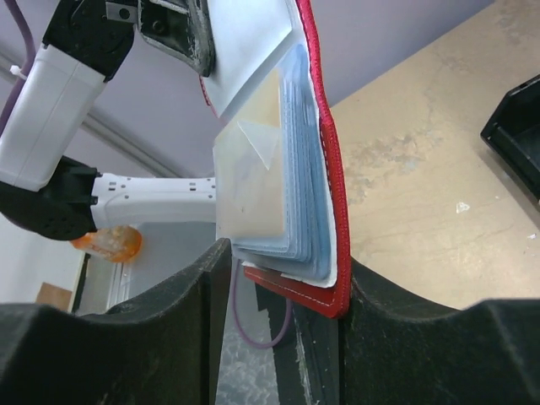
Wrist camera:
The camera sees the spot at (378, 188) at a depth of 21.1 inches.
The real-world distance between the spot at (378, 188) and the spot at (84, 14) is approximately 17.2 inches.
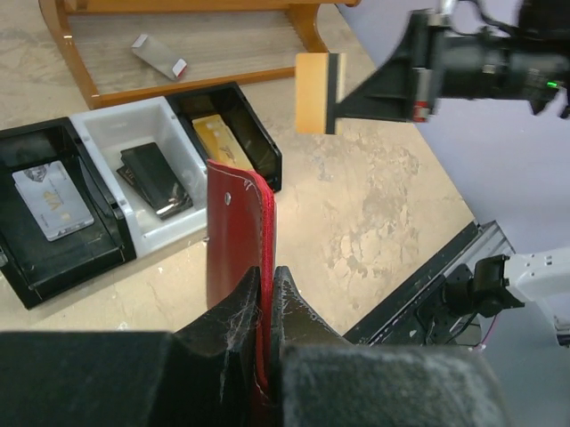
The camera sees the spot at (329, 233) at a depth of 24.2 inches.
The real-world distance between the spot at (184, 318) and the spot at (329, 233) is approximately 11.2 inches.
